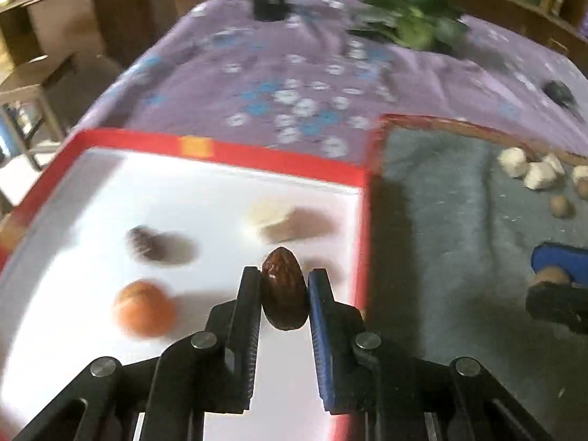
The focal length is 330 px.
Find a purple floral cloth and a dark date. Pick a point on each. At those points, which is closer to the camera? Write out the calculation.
Purple floral cloth: pixel (300, 85), depth ≈ 35.2 cm
Dark date: pixel (285, 301), depth ≈ 11.0 cm
Comparison: 11.0 < 35.2
Closer: dark date
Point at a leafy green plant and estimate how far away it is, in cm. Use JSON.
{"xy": [409, 13], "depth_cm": 38.4}
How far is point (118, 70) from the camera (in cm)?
111.0
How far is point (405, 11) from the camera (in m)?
0.379
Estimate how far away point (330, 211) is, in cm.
24.0
